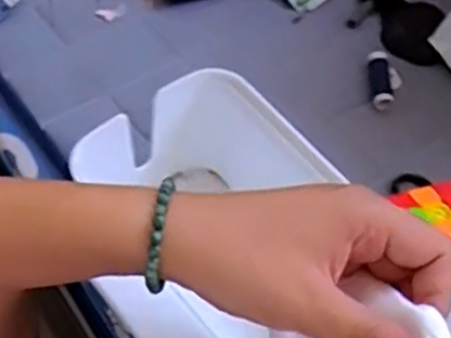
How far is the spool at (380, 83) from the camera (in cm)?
64.3
